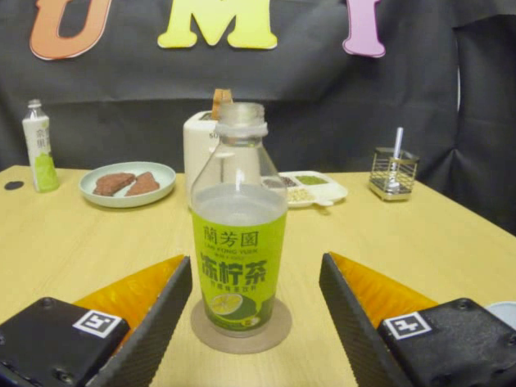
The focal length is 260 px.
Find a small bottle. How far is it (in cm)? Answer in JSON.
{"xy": [238, 196], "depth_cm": 14.6}
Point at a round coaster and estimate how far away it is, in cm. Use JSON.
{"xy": [256, 344], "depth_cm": 16.5}
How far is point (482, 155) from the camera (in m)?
0.69
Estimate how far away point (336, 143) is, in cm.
78.8
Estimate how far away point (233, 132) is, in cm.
15.2
